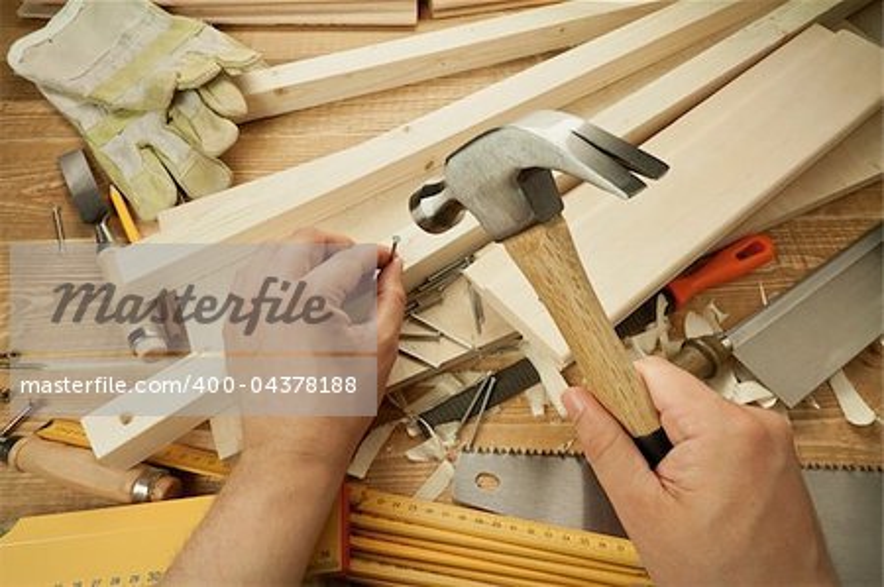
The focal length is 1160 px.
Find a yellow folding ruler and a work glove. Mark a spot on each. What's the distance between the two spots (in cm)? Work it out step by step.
Yellow folding ruler: pixel (160, 458), depth ~ 86.8 cm
Work glove: pixel (154, 148), depth ~ 98.2 cm
Difference across the image ~ 24.9 cm
Depth difference = 98.2 - 86.8 = 11.4 cm
Straight-line distance = sqrt(difference across the image**2 + depth difference**2) = sqrt(24.9**2 + 11.4**2) = 27.4 cm
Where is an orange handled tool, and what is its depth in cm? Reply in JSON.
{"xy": [721, 267], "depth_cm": 93.8}
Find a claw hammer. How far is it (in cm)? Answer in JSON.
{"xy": [547, 240], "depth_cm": 73.8}
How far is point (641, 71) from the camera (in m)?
1.050
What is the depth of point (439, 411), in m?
0.888
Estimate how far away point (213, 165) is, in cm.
98.5
